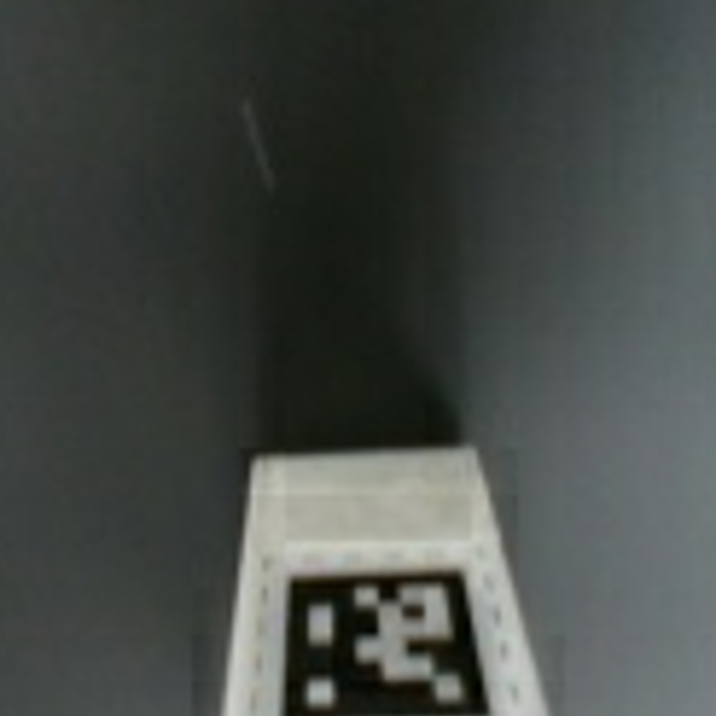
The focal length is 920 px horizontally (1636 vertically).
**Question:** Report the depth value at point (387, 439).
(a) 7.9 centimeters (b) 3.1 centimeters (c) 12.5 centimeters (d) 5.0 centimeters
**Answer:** c

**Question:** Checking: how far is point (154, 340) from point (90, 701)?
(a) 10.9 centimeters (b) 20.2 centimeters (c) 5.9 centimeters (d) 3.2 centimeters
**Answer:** d

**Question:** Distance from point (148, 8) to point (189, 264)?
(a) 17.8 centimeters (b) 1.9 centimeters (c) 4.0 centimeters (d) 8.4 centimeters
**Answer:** b

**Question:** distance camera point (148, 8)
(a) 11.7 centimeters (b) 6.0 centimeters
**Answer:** a

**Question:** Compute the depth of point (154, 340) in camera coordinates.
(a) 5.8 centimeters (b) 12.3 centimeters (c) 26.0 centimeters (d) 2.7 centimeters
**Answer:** b

